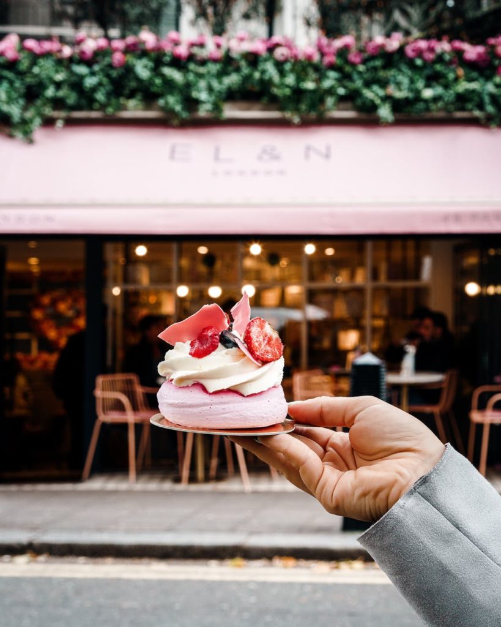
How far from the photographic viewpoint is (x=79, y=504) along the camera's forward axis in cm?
704

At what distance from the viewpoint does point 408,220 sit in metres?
7.26

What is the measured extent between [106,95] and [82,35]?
830 millimetres

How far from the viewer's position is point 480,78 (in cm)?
838

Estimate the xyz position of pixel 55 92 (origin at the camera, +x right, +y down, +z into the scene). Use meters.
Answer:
(-2.32, -2.62, 8.24)

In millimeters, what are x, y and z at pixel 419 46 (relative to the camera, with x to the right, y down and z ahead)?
(2034, -3198, 8336)

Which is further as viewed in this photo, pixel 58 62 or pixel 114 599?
pixel 58 62

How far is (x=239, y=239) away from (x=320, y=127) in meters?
1.68

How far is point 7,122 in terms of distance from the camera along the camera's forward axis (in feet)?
27.1

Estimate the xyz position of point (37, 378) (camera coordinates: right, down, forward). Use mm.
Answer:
(-3705, 1134, 12086)

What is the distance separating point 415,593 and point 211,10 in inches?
349

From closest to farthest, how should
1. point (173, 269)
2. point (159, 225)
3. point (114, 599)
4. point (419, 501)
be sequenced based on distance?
point (419, 501) → point (114, 599) → point (159, 225) → point (173, 269)

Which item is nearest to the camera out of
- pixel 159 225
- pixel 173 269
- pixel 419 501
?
pixel 419 501

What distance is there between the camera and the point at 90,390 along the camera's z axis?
827cm

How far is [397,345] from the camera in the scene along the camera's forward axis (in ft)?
36.4

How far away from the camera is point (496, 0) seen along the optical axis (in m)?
8.84

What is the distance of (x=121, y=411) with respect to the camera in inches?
331

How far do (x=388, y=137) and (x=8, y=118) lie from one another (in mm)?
4532

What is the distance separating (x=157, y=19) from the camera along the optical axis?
9000mm

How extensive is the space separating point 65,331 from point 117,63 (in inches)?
222

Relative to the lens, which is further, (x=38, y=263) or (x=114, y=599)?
(x=38, y=263)

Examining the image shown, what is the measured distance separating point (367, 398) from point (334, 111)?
23.2ft

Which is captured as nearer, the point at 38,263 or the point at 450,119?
the point at 450,119
